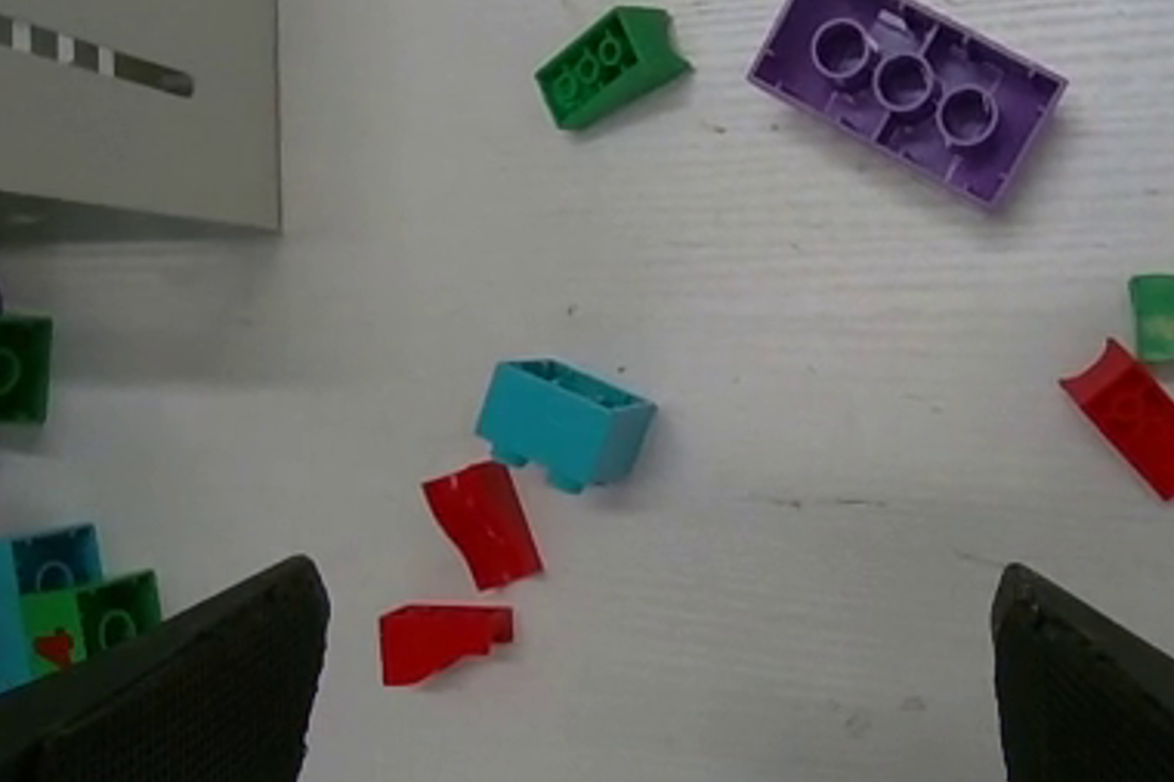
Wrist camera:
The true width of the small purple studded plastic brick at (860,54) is 3.1 cm.
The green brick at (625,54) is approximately 2.0 cm in width.
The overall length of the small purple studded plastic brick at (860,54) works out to 6.2 cm.
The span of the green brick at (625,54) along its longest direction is 3.5 cm.
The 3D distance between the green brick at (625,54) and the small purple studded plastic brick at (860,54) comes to 5.6 cm.
